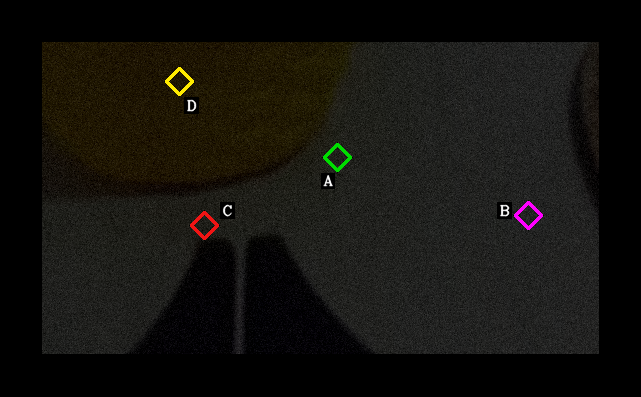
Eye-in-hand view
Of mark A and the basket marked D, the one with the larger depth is mark A.
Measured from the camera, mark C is 363 mm away.
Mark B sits 371 mm from the camera.
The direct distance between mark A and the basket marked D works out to 119 mm.
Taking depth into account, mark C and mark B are 165 mm apart.
